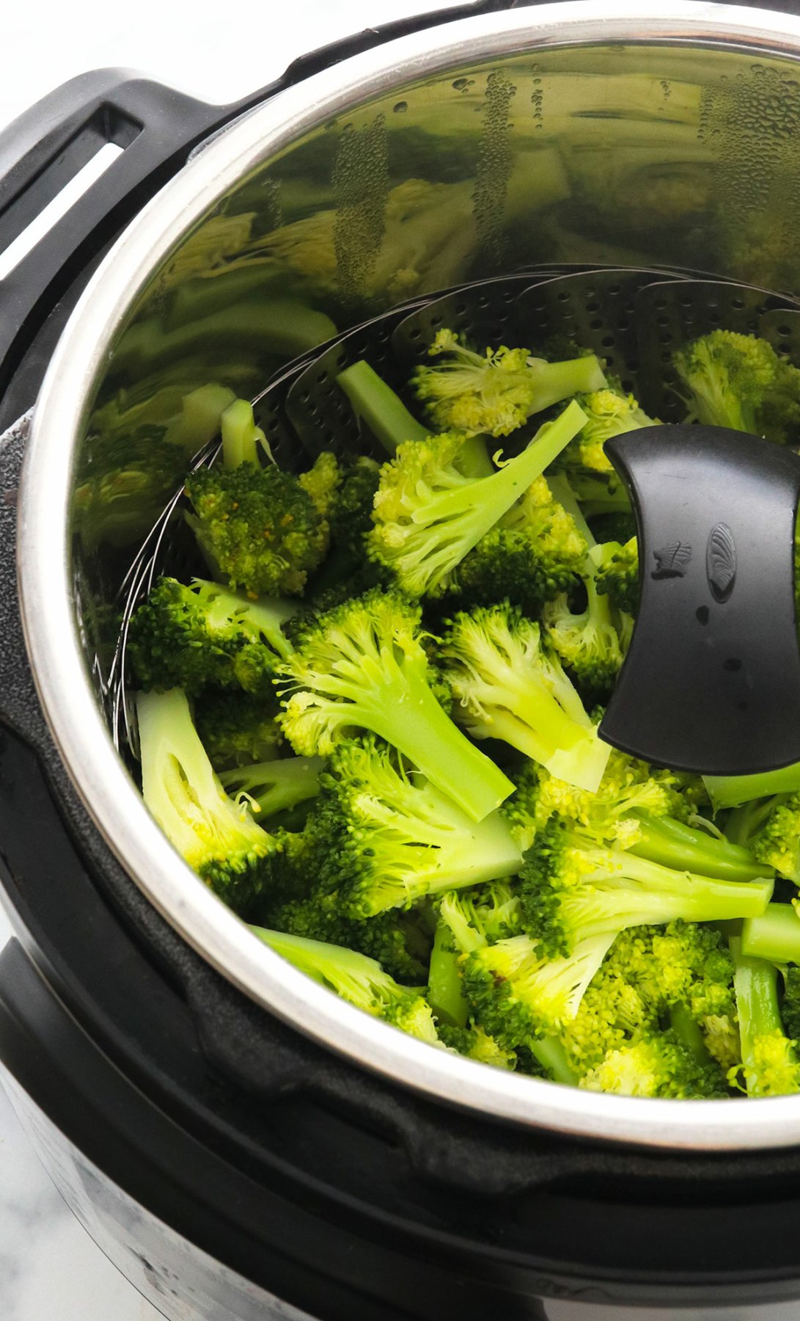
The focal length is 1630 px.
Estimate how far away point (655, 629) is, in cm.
34.0
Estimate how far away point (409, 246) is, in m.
0.385
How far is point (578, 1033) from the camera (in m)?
0.335
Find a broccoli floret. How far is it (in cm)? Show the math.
Position in the image: (618, 889)
Endpoints: (523, 884), (768, 900)
Size in the image = sqrt((768 - 523)^2 + (900 - 884)^2) = 246 px
True size ≈ 5.2 cm
Distance from the camera = focal length * true size / size in the image = 1630 * 5.2 / 246 = 34.5 cm
